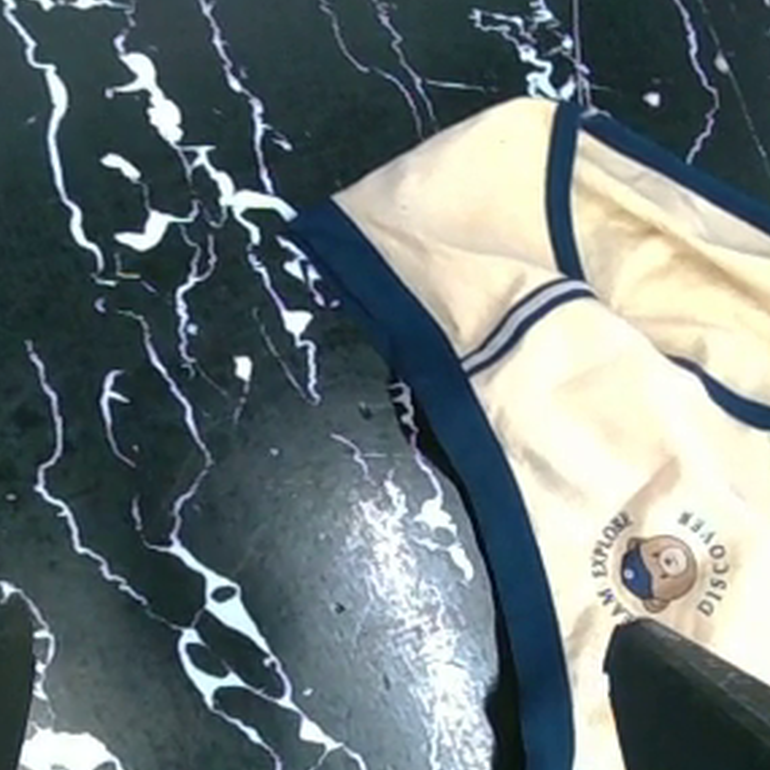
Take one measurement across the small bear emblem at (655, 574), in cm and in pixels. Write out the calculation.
Real size ≈ 2.0 cm
Opposite edges: (622, 574), (695, 574)
Size in pixels = 695 - 622 = 73 px
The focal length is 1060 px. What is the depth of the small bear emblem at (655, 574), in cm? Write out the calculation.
Distance = focal length · real size / size in pixels = 1060 · 2.0 / 73 = 29.0 cm
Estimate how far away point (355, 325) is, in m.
0.314
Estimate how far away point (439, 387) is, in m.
0.294
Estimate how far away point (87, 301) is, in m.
0.303
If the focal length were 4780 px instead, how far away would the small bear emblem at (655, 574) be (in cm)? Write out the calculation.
Distance = focal length · real size / size in pixels = 4780 · 2.0 / 73 = 131.0 cm
